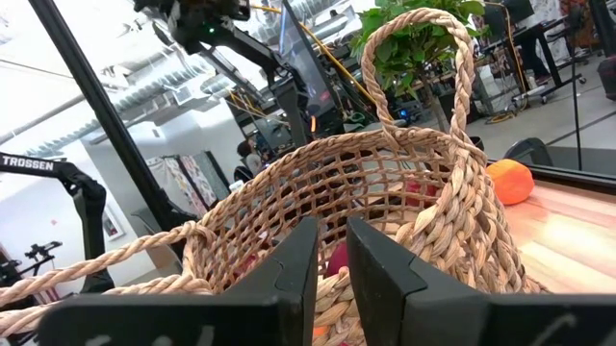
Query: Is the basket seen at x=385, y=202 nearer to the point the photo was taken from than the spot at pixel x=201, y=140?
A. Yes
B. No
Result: A
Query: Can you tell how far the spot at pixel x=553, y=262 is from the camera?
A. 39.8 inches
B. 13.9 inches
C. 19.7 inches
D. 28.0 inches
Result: B
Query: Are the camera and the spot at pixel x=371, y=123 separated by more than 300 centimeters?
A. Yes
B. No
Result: B
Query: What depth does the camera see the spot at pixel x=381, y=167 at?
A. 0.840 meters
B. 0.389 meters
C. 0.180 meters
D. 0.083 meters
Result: B
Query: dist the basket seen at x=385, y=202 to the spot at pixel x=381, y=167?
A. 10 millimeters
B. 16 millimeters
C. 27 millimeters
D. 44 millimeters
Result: D
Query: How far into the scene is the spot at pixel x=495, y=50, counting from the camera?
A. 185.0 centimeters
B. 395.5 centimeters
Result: B
